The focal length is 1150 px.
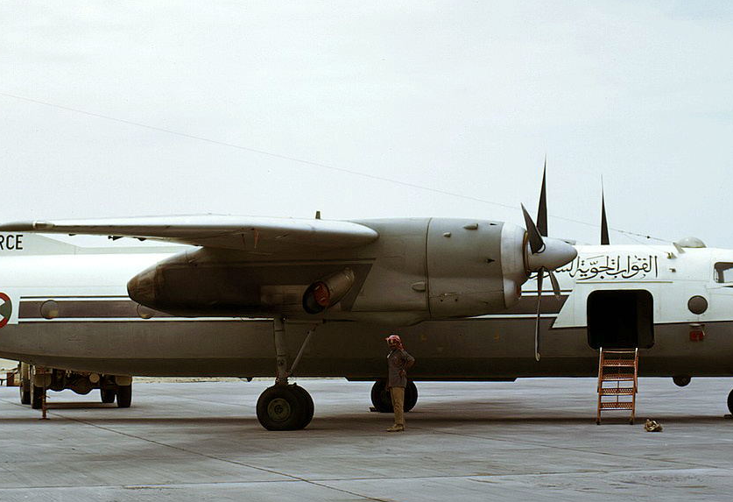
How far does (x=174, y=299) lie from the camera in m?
19.0

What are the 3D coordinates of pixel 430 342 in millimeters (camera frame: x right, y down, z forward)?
(1113, 1617, 20588)

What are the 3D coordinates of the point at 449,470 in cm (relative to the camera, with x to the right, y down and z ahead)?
(92, 246, 1322)

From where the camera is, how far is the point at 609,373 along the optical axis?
20.7m

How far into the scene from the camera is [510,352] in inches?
808

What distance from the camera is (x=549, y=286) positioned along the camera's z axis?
21.1 meters

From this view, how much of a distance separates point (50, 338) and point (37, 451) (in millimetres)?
5999

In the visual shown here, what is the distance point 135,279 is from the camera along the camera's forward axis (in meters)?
19.3

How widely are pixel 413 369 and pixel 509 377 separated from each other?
172 centimetres

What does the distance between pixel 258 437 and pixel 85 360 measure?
534cm

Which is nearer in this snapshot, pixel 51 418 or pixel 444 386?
pixel 51 418

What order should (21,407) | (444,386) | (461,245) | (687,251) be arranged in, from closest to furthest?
(461,245), (687,251), (21,407), (444,386)

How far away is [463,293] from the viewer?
18.0 metres

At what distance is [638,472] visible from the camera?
512 inches

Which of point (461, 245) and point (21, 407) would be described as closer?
point (461, 245)

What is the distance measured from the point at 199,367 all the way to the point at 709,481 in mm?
11027

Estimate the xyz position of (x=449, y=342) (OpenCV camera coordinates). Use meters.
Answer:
(1.45, 1.61, 20.59)

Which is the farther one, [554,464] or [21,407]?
[21,407]

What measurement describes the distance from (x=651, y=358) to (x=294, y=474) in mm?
9788

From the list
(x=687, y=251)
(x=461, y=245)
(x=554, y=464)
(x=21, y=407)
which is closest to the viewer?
(x=554, y=464)

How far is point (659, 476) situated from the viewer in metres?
12.7

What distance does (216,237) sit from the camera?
17.4 metres

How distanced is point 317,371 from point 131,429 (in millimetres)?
3470
